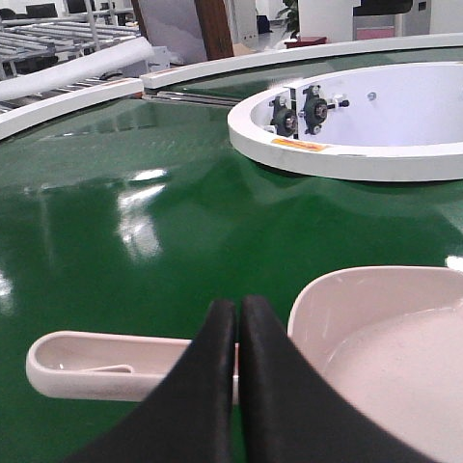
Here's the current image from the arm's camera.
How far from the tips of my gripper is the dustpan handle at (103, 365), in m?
0.134 meters
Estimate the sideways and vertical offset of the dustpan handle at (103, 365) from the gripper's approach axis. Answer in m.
left by 0.063 meters and down by 0.081 meters
